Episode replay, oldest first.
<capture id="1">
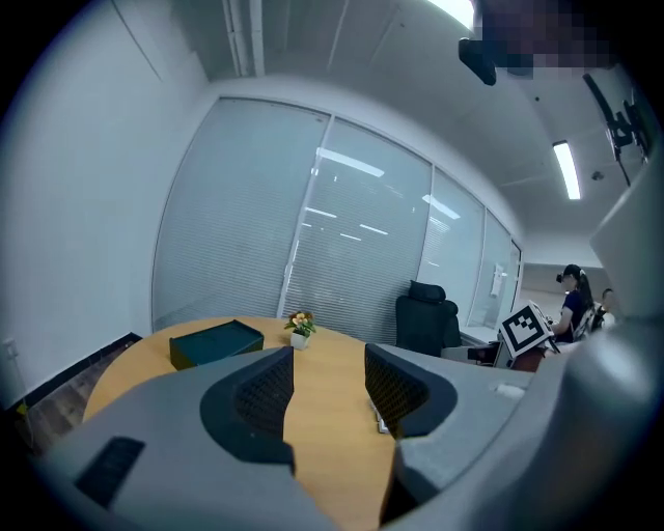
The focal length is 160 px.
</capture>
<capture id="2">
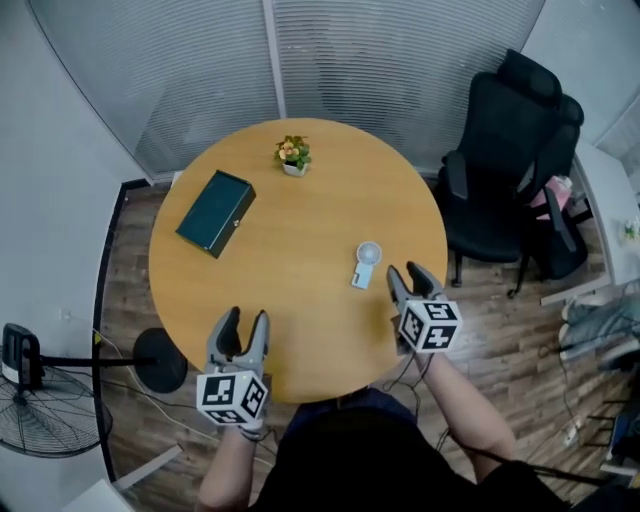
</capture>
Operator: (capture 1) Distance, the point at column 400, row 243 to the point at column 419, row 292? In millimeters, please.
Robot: 447
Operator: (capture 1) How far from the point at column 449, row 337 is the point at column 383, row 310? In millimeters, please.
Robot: 699
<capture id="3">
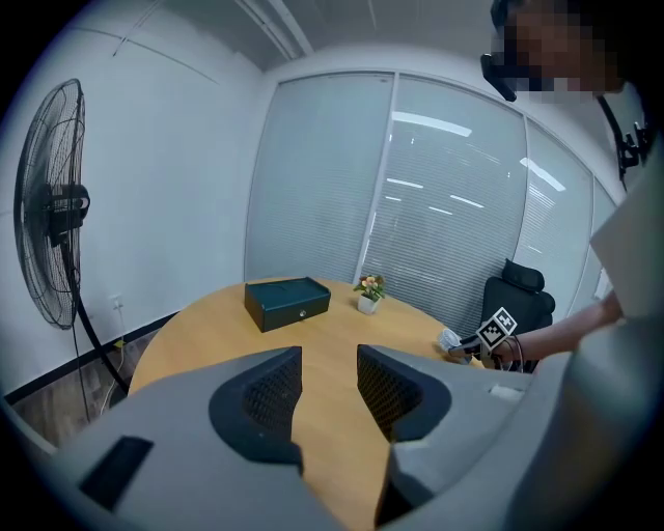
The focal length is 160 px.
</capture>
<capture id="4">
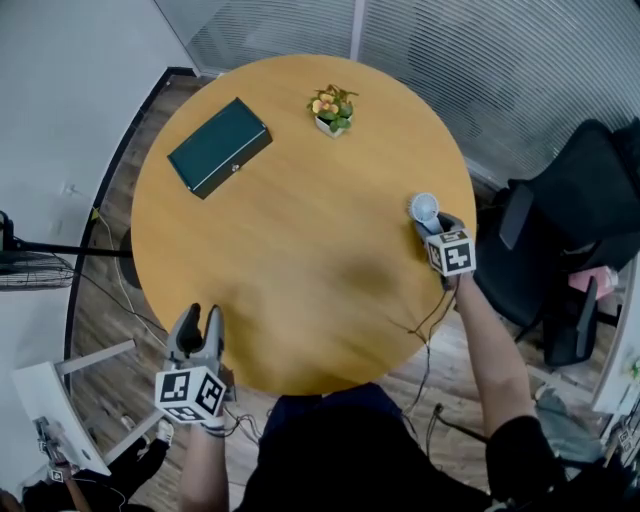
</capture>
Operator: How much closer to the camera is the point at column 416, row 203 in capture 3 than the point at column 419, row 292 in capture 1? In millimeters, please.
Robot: 277
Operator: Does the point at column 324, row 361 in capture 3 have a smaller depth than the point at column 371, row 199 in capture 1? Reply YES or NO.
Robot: YES
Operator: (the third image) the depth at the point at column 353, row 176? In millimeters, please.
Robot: 991
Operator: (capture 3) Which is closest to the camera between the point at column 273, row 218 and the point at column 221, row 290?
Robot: point at column 221, row 290
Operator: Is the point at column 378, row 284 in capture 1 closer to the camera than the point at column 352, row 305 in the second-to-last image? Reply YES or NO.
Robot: NO
